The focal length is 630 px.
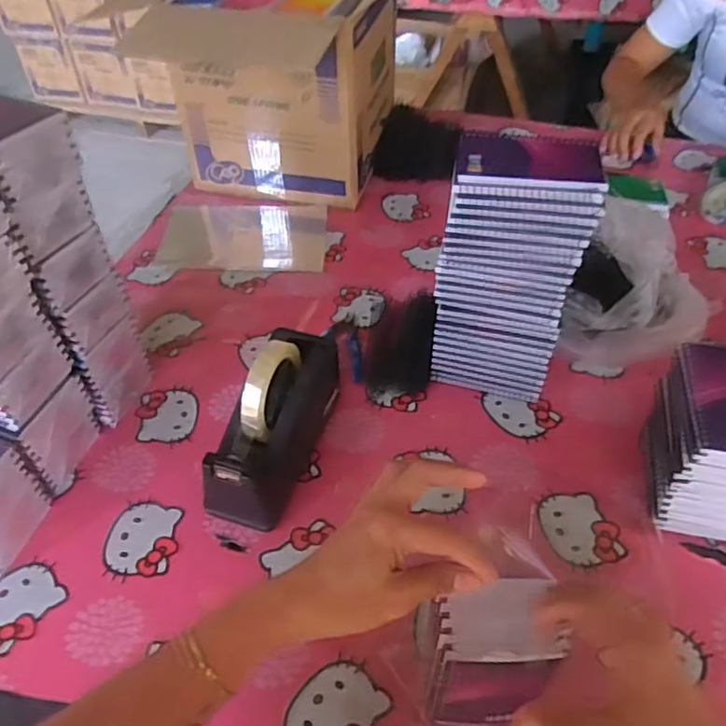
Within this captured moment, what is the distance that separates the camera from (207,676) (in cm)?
36.4

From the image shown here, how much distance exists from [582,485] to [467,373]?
18.6 centimetres

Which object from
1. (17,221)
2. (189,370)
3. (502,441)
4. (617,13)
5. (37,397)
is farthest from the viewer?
(617,13)

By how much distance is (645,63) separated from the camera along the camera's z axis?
1.293 meters

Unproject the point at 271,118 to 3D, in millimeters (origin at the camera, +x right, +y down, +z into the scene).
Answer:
(-142, -378, 980)

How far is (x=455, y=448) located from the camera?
724 mm

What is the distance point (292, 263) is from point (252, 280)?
17.7 centimetres

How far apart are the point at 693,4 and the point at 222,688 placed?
136.9 centimetres

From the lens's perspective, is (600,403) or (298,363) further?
(600,403)

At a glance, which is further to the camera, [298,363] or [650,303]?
[650,303]

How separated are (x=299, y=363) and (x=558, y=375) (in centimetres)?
33.6

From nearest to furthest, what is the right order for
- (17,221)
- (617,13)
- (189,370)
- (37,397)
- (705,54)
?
(17,221) → (37,397) → (189,370) → (705,54) → (617,13)

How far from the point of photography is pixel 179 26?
34.79 inches

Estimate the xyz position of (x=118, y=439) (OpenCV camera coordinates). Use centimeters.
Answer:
(-28.5, 9.0, 73.8)

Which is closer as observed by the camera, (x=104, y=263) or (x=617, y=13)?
(x=104, y=263)

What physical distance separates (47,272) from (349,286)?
0.431 metres

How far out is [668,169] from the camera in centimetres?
115.8

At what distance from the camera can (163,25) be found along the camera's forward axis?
88.3 centimetres

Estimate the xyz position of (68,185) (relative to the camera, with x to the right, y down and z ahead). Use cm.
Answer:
(-27.6, -16.6, 59.4)

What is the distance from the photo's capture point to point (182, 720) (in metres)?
0.355

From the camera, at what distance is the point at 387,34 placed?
105.9 centimetres

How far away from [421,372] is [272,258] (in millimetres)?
479

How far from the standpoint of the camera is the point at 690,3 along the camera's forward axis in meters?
1.188
